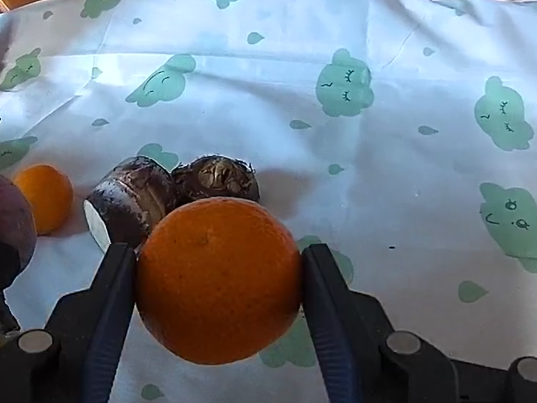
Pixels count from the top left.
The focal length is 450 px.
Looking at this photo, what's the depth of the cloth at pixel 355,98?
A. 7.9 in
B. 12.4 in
B. 12.4 in
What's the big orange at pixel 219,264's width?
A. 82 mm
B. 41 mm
B. 41 mm
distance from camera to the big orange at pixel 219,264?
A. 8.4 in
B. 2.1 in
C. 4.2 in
C. 4.2 in
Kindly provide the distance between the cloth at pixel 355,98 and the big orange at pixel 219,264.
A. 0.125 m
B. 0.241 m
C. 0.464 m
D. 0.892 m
B. 0.241 m
